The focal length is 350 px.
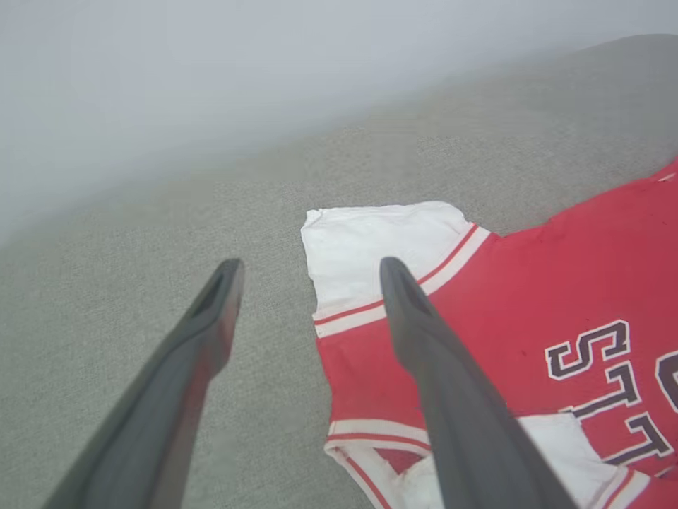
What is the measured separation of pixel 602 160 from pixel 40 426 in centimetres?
55.9

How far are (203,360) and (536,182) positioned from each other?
0.363 m

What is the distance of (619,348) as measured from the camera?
10.23 inches

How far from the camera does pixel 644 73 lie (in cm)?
45.2

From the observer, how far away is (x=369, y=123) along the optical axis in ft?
1.384

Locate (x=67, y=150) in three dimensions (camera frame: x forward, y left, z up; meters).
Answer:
(0.437, 0.364, 0.139)

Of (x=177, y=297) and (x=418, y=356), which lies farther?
(x=177, y=297)

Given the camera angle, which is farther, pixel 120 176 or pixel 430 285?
pixel 120 176

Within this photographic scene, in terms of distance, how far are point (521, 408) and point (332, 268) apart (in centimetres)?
17.1

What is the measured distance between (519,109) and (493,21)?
239 millimetres

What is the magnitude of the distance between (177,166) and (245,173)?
19.8 cm

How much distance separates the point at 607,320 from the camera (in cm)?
26.9

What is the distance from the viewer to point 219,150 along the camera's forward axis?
527 mm

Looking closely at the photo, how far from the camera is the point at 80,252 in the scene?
1.099ft

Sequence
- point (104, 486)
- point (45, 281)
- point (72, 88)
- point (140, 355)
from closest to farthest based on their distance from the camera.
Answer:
point (104, 486) < point (140, 355) < point (45, 281) < point (72, 88)

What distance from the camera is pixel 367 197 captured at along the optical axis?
1.136ft

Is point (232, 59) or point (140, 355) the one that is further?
point (232, 59)

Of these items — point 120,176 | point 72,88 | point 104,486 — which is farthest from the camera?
point 120,176

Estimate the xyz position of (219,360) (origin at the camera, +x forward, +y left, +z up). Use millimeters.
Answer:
(85, 29, -26)

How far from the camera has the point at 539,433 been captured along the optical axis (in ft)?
0.725

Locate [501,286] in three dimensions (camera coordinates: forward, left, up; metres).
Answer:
(0.287, -0.132, -0.026)

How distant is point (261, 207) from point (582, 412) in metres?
0.312

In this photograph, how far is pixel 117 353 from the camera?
27.2 centimetres
